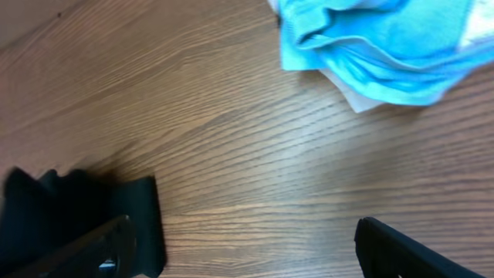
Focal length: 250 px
the garment at [384, 42] L-R distance from jaws: Right by 9.0 centimetres
jaw tips to the garment at [384, 42] forward along the tool axis: 10.1 centimetres
EE vertical move in image to aim at the garment at [384, 42]: Up
